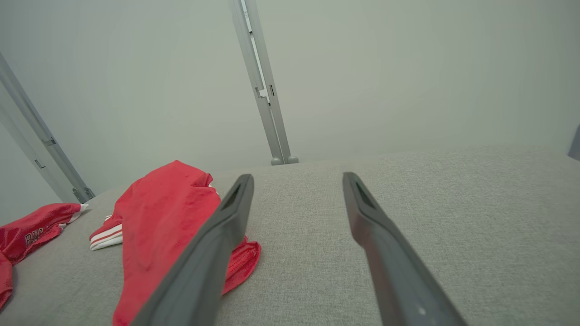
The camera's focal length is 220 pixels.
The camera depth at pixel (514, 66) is 0.603 m.
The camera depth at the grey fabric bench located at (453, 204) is 0.283 m.
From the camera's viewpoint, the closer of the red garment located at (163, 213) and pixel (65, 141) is the red garment located at (163, 213).
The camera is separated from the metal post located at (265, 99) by 0.767 m.
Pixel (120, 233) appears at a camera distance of 0.349 m.
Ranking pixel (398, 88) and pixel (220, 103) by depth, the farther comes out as pixel (220, 103).
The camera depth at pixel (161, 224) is 0.265 m.
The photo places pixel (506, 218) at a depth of 0.247 m.
